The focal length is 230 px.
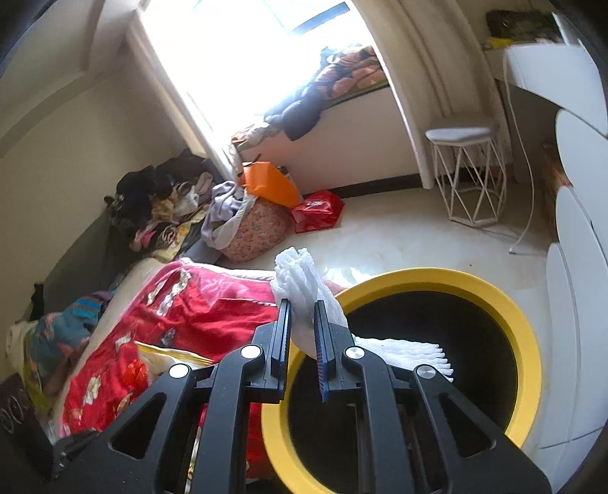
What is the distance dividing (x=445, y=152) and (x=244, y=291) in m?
0.961

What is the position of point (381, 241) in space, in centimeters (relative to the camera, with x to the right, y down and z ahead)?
(39.9, -4.3, 113.7)

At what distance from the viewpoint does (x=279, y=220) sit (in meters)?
1.624

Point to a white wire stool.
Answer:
(471,175)

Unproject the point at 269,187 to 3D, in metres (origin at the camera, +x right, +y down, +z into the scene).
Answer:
(-0.218, -0.413, 1.517)

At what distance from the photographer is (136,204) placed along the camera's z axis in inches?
57.95

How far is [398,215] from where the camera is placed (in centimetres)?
121.5

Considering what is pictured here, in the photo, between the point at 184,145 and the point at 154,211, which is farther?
the point at 184,145

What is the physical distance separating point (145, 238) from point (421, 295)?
6.256ft

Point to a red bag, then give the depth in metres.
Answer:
(317, 211), 1.490 metres

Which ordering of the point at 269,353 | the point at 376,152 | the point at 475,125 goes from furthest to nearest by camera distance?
the point at 376,152, the point at 475,125, the point at 269,353

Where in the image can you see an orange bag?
[270,182]

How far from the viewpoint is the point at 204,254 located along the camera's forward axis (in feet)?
5.578

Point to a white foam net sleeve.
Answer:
(300,277)

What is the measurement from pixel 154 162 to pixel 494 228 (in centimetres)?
307.5

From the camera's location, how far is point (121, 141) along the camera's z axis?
184.2 centimetres

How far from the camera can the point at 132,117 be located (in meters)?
1.888

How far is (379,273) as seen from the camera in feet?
3.247

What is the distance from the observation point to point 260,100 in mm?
1849

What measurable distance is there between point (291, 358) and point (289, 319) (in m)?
0.166

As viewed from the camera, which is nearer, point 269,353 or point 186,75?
point 269,353
